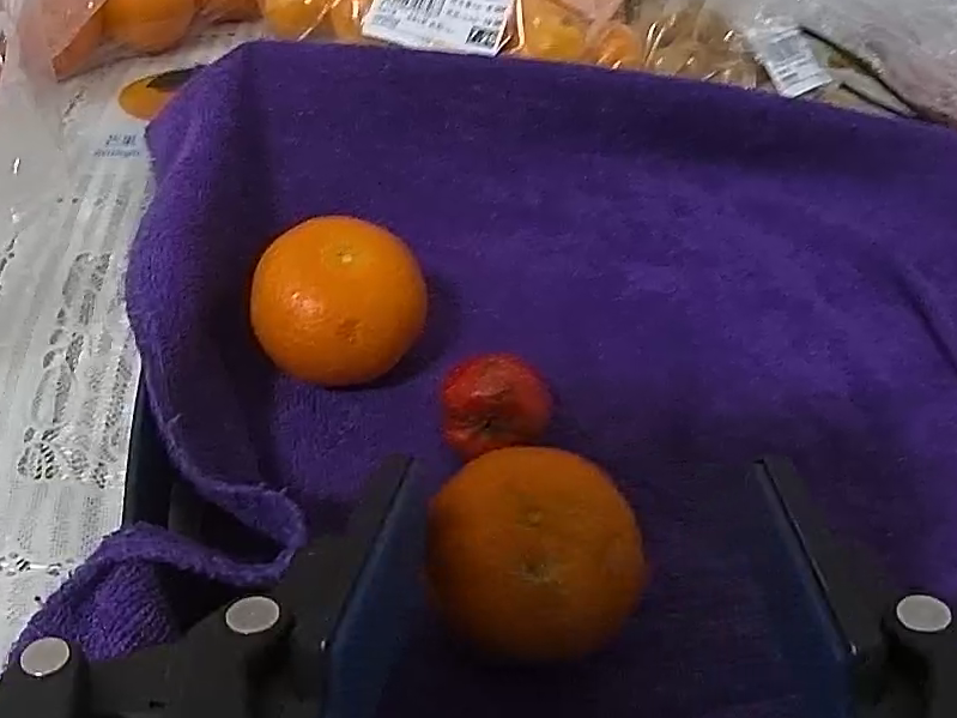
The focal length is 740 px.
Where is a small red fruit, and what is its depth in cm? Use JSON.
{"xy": [494, 404], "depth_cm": 15.3}
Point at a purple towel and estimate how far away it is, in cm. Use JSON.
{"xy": [660, 218], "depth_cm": 24.7}
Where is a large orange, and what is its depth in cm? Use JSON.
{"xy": [533, 554], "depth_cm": 11.7}
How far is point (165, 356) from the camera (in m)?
0.12
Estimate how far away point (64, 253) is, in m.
0.17
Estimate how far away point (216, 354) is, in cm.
13.9
